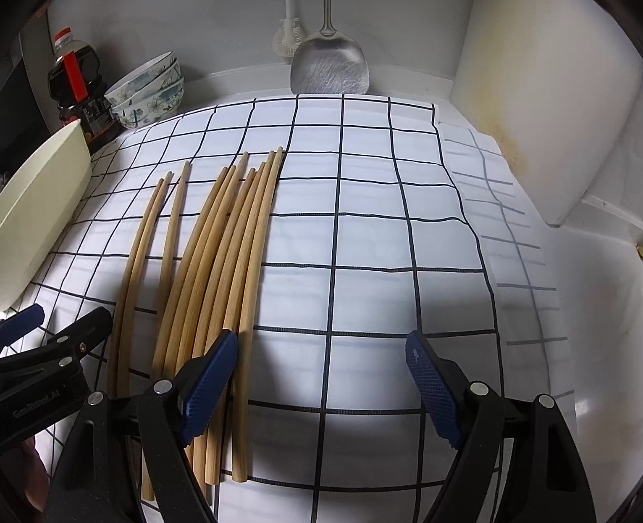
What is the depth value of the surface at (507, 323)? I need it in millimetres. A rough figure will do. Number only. 122
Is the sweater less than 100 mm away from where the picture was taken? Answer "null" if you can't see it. null
